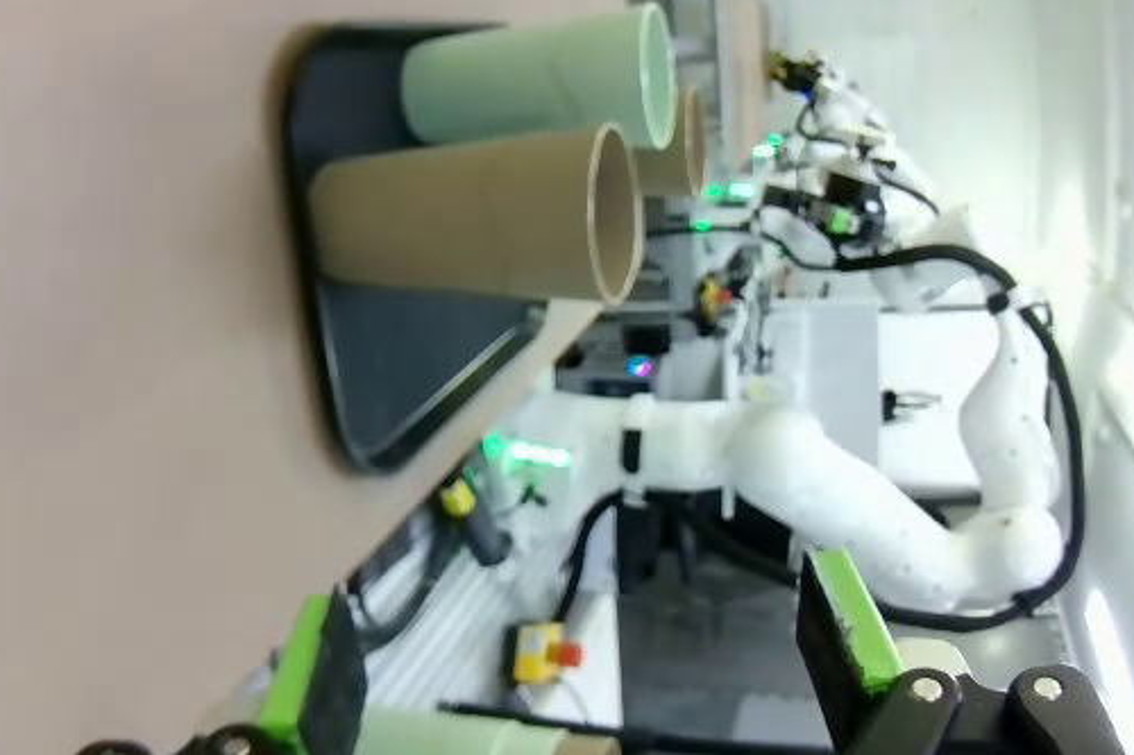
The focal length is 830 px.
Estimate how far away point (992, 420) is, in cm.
93.6
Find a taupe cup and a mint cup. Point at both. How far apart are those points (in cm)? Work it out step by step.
Taupe cup: at (527, 216), depth ≈ 36.4 cm
Mint cup: at (563, 75), depth ≈ 46.0 cm
Offset across the image ≈ 9.1 cm
Depth offset = 46.0 - 36.4 = 9.6 cm
Straight-line distance = √(offset across the image² + depth offset²) = √(9.1² + 9.6²) = 13.2 cm
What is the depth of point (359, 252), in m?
0.411
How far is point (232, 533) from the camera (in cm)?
36.8
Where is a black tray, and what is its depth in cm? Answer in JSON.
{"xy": [402, 357], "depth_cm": 51.8}
